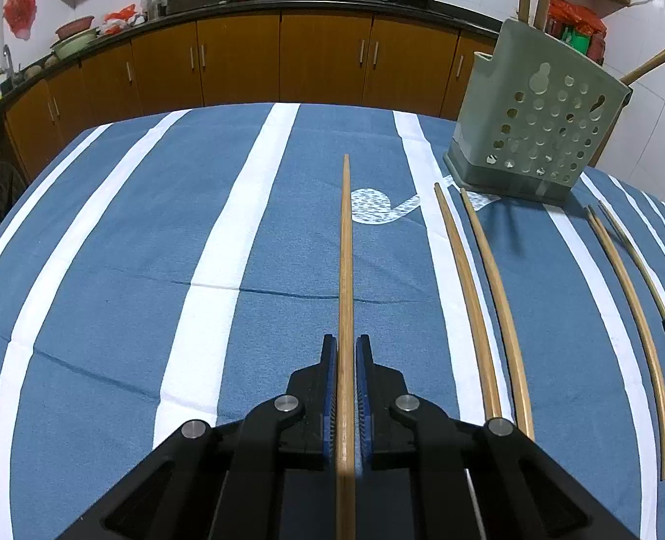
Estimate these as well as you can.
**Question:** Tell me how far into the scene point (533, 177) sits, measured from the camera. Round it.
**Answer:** 8 inches

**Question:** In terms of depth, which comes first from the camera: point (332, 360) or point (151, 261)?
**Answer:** Point (332, 360)

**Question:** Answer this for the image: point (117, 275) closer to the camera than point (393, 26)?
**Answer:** Yes

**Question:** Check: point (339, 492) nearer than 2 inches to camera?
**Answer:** No

